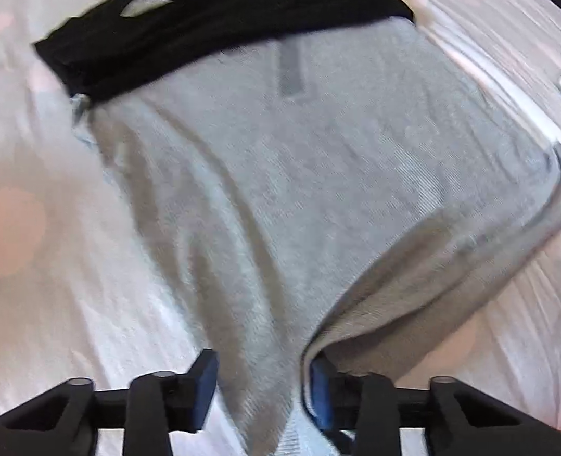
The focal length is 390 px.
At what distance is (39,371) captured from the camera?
0.174 m

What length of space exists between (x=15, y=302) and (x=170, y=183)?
125 mm

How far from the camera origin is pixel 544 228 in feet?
0.889

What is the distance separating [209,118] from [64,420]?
0.243m

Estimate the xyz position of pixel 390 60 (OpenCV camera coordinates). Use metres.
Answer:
(0.110, -0.168, 0.351)

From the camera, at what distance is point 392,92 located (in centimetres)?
32.3

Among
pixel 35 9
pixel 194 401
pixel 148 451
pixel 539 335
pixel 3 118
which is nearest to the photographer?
pixel 148 451

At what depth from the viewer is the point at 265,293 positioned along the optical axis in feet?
0.695

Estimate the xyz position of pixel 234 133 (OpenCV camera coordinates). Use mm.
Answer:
(-32, -68, 271)

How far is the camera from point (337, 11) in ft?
1.220

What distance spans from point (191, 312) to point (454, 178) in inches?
8.44

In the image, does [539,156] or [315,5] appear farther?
[315,5]

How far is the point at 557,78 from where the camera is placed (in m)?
0.430

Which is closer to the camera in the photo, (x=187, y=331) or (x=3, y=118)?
(x=187, y=331)

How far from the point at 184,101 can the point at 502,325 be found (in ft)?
0.921

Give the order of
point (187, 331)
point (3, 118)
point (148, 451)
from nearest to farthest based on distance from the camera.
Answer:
point (148, 451)
point (187, 331)
point (3, 118)

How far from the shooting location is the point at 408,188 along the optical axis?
0.266m

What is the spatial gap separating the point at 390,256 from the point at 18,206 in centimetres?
25.1

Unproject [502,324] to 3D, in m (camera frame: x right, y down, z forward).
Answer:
(0.151, 0.061, 0.225)

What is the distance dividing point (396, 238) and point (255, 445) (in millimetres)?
151

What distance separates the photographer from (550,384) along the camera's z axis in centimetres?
20.9

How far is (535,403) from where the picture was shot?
201 millimetres

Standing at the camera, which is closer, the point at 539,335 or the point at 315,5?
the point at 539,335
